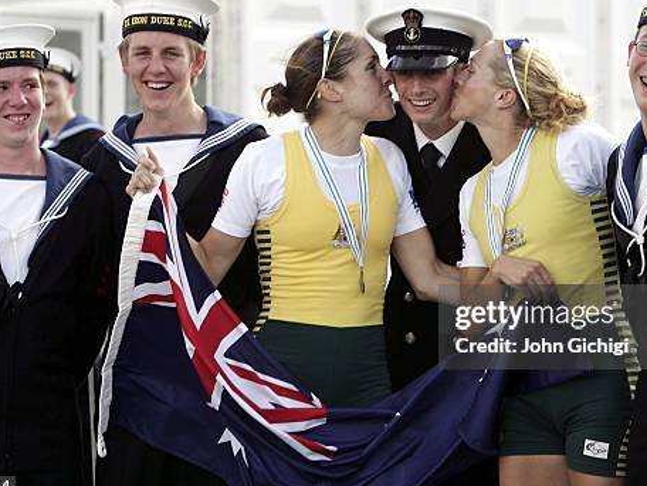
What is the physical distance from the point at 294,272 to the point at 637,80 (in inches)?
51.7

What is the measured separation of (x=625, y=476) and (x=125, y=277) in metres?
1.77

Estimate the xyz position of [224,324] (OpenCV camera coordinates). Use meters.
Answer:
(-0.31, 0.25, 9.29)

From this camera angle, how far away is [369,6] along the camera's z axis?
1776 centimetres

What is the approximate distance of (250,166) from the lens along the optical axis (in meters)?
9.25

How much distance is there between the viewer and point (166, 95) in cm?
998

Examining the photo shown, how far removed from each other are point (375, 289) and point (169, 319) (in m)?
0.71

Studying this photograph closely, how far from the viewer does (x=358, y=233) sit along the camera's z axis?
9210 mm

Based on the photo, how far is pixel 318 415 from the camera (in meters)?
9.19

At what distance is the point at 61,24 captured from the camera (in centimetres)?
1878

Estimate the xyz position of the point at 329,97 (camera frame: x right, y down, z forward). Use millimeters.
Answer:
(20, -456, 9359)

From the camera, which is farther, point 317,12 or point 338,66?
point 317,12

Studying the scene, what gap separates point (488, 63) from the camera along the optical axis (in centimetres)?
922

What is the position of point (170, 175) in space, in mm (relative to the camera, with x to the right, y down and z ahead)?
(-508, -225, 9944)

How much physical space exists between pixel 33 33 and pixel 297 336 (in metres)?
1.41

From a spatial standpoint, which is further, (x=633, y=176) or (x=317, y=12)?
(x=317, y=12)

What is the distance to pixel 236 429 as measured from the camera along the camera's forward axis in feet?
30.6

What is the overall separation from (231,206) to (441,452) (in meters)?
1.00

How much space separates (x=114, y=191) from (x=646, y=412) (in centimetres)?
229

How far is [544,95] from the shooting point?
9.02 metres
